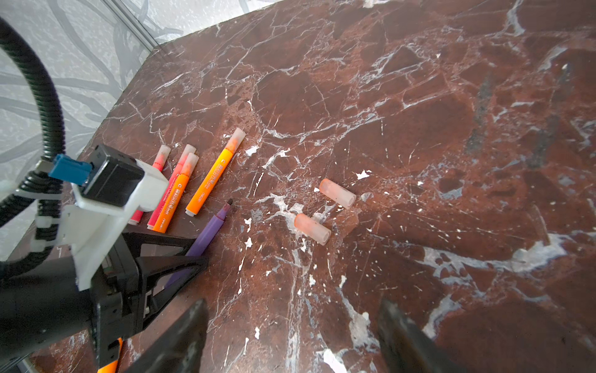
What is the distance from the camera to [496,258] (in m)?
0.153

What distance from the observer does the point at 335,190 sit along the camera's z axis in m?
0.210

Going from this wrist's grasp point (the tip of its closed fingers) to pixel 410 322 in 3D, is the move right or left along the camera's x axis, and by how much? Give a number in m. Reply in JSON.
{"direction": "right", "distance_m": 0.045}

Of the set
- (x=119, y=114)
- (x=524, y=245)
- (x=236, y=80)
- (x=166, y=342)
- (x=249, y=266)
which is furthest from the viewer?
(x=119, y=114)

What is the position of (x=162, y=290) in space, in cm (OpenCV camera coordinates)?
(-13.3, 9.9, 21.9)

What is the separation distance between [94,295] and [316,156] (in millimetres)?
226

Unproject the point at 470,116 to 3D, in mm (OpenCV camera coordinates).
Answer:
(175, -65, 202)

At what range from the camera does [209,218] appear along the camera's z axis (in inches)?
10.89

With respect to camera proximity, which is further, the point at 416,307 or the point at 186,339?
the point at 416,307

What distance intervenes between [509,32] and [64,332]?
1.561ft

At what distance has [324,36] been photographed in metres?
0.346

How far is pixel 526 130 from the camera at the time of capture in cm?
17.9

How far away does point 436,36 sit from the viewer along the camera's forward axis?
0.257 meters

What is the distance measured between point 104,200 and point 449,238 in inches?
10.25

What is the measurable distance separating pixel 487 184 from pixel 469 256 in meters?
0.060

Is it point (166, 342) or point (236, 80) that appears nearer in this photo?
point (166, 342)

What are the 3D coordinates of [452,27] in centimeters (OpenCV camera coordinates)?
(19.7, -18.3, 25.4)

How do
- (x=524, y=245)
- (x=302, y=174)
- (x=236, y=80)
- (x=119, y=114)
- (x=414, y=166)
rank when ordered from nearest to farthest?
(x=524, y=245), (x=414, y=166), (x=302, y=174), (x=236, y=80), (x=119, y=114)

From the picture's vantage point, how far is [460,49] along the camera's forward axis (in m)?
0.237

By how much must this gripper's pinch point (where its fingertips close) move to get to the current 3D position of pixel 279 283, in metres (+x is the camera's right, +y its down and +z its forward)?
(-0.010, 0.037, 0.112)

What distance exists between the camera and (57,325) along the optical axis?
14.6 cm

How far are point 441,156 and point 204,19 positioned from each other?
691 millimetres

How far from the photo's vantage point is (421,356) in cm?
6.2

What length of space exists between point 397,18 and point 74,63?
0.785 meters

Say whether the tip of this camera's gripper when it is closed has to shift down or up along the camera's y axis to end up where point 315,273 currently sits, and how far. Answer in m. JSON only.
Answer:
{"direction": "down", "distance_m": 0.025}

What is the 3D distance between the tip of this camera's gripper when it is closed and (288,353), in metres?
0.117

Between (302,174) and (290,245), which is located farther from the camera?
(302,174)
